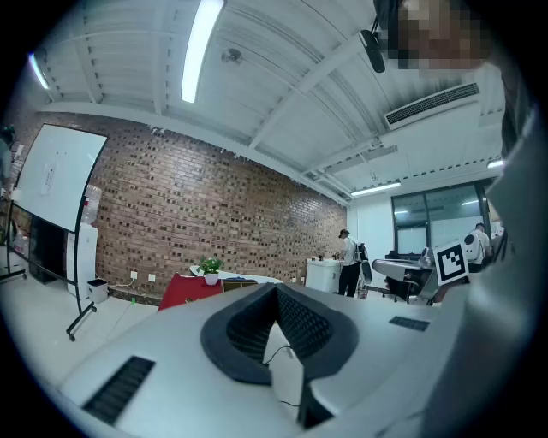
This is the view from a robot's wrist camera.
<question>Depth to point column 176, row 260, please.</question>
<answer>roughly 1.58 m</answer>
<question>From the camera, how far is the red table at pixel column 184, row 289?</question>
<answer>roughly 0.64 m</answer>
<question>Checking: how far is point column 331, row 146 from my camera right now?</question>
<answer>roughly 2.48 m</answer>
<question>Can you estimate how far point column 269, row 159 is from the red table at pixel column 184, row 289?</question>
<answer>roughly 2.76 m</answer>
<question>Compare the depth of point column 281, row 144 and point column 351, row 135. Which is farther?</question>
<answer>point column 281, row 144</answer>
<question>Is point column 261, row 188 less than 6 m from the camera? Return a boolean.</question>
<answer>true</answer>
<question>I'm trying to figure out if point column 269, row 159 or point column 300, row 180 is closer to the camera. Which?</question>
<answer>point column 269, row 159</answer>
